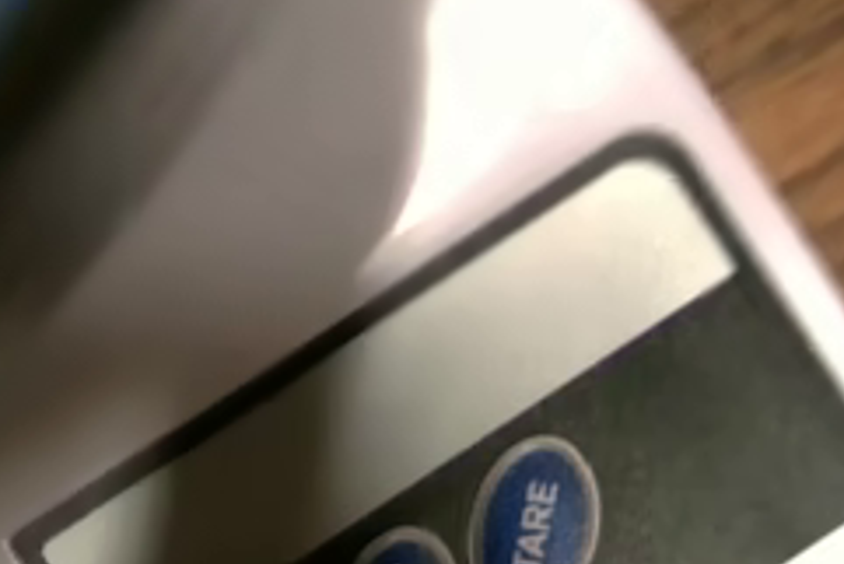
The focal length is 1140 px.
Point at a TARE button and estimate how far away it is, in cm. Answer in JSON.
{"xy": [537, 520], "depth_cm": 9.9}
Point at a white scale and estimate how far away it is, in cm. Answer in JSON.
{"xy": [450, 376], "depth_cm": 10.0}
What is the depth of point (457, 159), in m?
0.100
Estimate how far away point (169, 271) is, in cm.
10.1
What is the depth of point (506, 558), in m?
0.099
